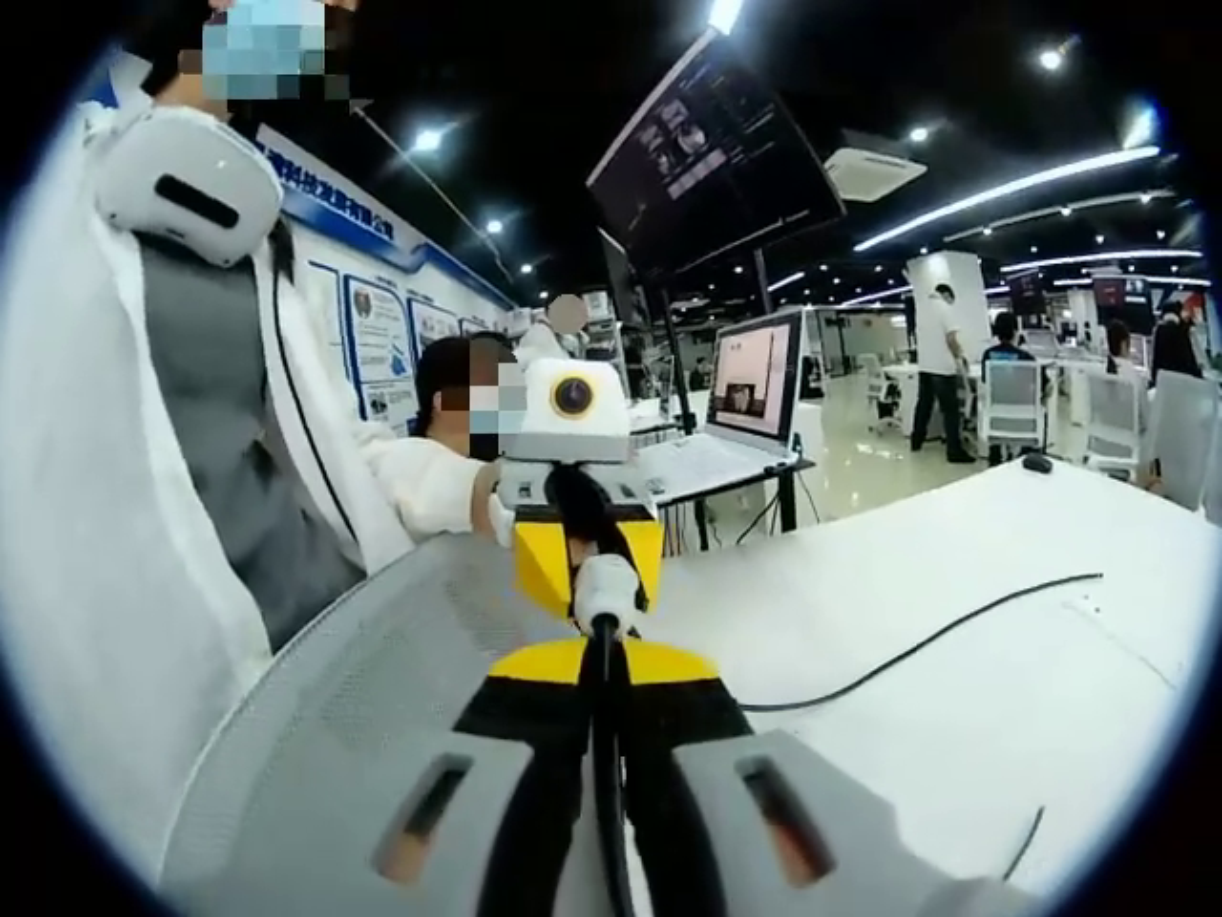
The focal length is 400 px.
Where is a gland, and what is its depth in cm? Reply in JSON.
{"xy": [608, 591], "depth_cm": 14.7}
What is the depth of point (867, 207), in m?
3.178
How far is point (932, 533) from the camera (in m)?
0.508
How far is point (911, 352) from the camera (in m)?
4.102
